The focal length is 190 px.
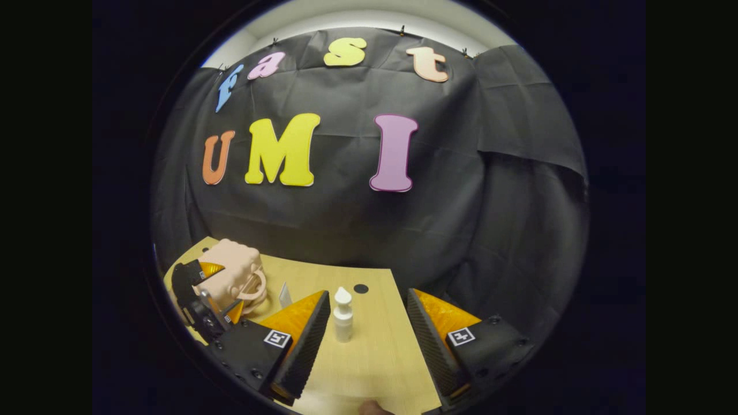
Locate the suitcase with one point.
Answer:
[230, 271]

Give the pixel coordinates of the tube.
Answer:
(285, 295)

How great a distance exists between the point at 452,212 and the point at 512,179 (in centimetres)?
34.9

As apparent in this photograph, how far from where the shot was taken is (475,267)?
2.712 ft

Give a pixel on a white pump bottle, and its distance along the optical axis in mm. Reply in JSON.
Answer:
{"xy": [343, 320], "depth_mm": 357}

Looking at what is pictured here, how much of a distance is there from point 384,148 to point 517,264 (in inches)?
31.07

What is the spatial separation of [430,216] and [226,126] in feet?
3.595

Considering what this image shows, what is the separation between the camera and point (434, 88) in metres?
0.577

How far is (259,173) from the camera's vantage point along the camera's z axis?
67.6cm

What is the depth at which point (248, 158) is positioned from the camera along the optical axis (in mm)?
669

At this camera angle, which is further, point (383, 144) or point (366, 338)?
point (383, 144)

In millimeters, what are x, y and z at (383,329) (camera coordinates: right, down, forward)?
(53, 351, 477)

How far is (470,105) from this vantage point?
2.162 ft

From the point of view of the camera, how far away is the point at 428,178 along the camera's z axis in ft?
2.395

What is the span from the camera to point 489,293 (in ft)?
2.368

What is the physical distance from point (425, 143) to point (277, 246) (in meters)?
0.804

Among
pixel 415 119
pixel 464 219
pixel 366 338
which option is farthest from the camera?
pixel 464 219

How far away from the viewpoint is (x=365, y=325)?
1.608 ft

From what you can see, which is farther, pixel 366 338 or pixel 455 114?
pixel 455 114

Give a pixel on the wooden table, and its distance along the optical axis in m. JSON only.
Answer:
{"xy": [375, 351], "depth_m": 0.390}

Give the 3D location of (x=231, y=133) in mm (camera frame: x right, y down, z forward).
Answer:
(-631, -489, 618)
